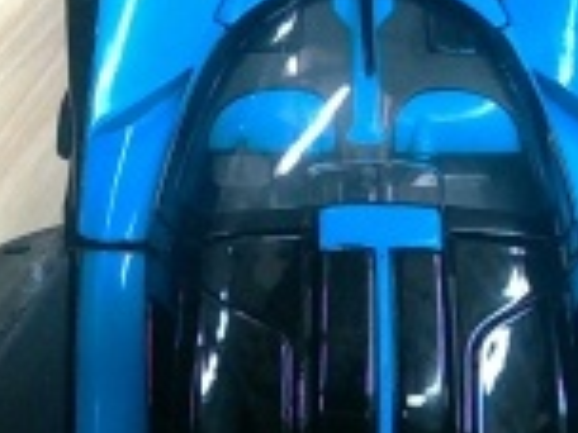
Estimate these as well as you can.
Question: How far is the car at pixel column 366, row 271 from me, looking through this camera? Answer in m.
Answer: 0.074 m.

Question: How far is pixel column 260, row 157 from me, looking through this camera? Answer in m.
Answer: 0.079 m.

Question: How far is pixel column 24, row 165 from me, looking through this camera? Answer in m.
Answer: 0.305 m.

